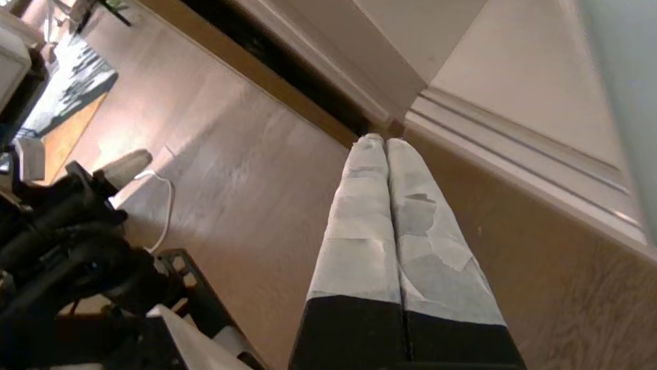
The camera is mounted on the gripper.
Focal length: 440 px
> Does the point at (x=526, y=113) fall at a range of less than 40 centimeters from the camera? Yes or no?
no
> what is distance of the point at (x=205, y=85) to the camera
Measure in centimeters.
Approximately 189.4 centimeters.
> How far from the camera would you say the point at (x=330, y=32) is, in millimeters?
The depth is 845 millimeters.
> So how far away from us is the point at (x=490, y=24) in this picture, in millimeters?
Close to 980 millimeters.
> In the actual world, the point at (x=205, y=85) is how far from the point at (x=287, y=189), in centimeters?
That's roughly 82.1 centimeters.
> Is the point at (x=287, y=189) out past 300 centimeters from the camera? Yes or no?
no
